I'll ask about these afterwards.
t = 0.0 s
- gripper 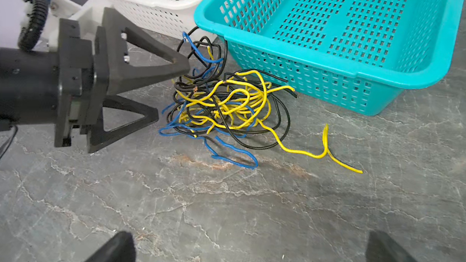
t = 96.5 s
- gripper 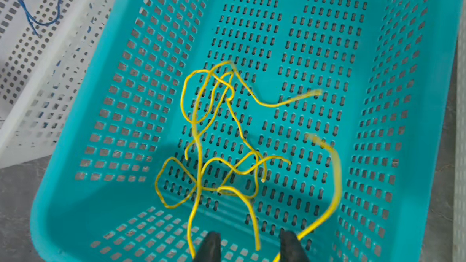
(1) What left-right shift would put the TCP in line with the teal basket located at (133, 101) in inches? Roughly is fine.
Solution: left 4
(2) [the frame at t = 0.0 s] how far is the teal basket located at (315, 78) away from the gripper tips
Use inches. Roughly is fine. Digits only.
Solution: 8
